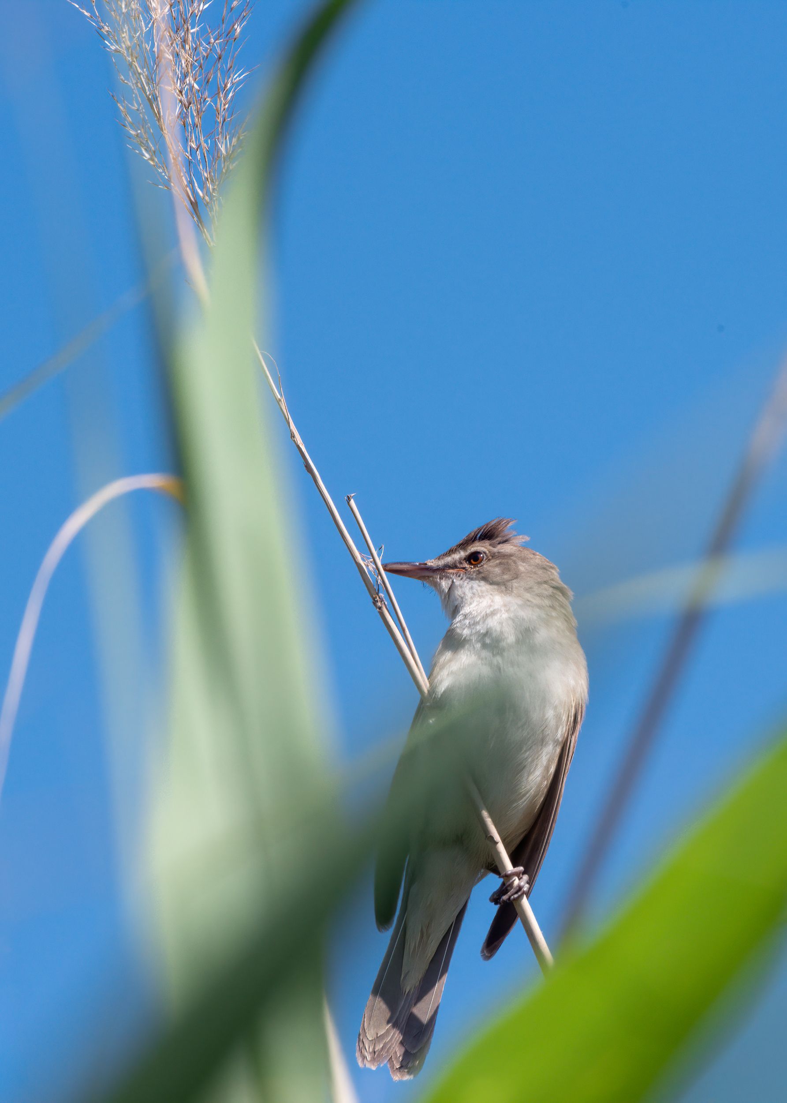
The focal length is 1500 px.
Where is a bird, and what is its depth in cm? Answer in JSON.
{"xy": [501, 760], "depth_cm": 46.2}
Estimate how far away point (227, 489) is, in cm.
21.2
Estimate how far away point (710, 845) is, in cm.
18.6
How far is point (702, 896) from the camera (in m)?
0.19
